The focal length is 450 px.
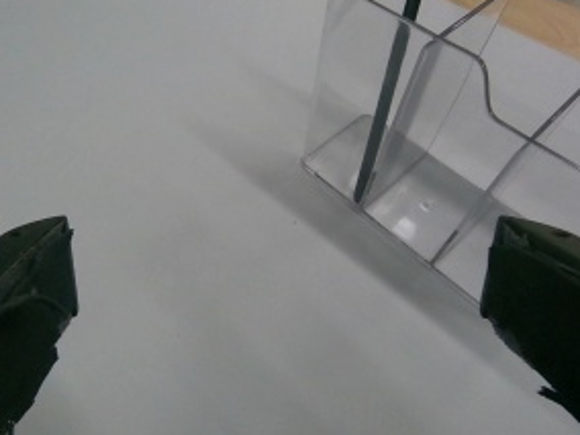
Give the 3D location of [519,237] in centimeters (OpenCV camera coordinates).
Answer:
(4.1, 0.4, 8.6)

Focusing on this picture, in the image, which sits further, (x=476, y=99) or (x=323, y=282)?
(x=323, y=282)

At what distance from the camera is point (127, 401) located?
6.56 inches

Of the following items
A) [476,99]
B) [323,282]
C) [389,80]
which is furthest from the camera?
[323,282]

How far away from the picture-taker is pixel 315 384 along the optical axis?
0.18 m

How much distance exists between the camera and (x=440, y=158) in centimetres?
17.2

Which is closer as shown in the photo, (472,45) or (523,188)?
(523,188)

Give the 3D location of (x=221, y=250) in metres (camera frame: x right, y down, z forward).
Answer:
(-0.033, 0.015, 0.207)

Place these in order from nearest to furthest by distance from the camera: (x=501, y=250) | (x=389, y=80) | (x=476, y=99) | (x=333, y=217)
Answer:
(x=501, y=250) → (x=476, y=99) → (x=389, y=80) → (x=333, y=217)

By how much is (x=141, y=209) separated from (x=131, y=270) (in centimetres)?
3.4

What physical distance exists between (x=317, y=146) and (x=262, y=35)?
0.399ft

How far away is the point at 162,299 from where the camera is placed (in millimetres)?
191

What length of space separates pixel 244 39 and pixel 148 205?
14.3 centimetres

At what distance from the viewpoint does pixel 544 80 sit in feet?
0.97

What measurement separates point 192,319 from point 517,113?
0.22 meters

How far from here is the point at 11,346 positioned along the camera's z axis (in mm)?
63

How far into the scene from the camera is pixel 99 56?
274 mm

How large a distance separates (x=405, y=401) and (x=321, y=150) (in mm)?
116

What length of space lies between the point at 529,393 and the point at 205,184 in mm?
167

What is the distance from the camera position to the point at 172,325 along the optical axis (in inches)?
7.28

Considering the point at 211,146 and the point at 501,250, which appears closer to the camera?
the point at 501,250

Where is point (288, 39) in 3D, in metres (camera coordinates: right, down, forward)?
(-0.002, -0.119, 0.298)

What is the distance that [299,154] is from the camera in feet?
0.80
